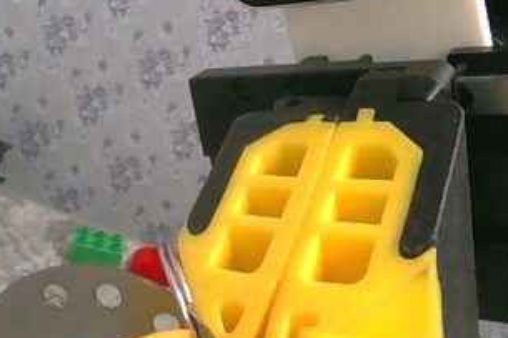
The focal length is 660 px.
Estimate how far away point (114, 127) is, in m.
0.743
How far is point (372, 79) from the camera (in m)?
0.149
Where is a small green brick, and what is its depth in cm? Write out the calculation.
Pixel: (99, 248)
Endpoints: (74, 243), (123, 253)
Size in the image = √((123 − 74)² + (253 − 243)²) = 50 px
Physical size ≈ 4.7 cm
Distance = focal length × physical size ÷ size in the image = 660 × 4.7 ÷ 50 = 62.0 cm
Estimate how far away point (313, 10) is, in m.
0.169
